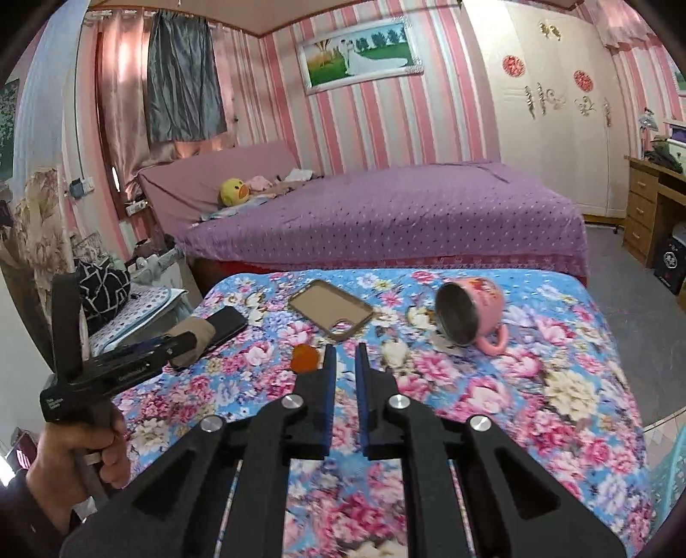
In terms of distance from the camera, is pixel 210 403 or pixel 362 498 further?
pixel 210 403

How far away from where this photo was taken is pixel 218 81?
1.595 meters

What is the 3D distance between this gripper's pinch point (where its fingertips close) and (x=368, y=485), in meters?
0.141

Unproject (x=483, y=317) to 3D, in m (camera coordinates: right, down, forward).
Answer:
(0.152, 0.038, 0.256)

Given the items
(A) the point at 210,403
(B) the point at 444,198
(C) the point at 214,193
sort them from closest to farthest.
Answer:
(A) the point at 210,403 < (B) the point at 444,198 < (C) the point at 214,193

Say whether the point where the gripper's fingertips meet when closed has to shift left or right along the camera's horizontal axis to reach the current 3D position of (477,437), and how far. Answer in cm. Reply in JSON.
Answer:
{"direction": "right", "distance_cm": 3.6}

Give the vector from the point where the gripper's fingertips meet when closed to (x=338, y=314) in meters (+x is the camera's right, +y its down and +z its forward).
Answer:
(-0.009, 0.012, 0.263)

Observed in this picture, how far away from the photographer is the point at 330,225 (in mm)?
1036

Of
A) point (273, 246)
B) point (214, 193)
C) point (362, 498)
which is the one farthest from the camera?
point (214, 193)

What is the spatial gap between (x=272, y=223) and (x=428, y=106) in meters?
2.200

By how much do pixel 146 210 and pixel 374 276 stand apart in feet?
5.541

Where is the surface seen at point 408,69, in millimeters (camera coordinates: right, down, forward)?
(670, -2199, 2020)

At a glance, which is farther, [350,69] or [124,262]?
[350,69]

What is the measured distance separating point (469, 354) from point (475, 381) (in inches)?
1.59

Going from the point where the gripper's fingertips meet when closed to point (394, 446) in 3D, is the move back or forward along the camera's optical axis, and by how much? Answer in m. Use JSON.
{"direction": "back", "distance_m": 0.064}

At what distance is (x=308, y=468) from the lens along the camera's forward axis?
0.195 meters

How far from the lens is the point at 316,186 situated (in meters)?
2.041

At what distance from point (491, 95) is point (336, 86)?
1647 mm

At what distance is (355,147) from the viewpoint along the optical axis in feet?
8.744

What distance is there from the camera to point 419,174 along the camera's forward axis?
1638 mm

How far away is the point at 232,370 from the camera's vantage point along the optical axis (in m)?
0.330

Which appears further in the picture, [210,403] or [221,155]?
[221,155]

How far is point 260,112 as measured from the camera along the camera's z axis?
8.033 feet

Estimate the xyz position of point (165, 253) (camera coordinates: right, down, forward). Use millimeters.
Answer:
(-1015, -159, 1252)

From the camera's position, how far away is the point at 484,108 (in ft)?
6.143

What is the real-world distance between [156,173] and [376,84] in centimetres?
228.0

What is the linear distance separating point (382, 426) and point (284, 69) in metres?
3.501
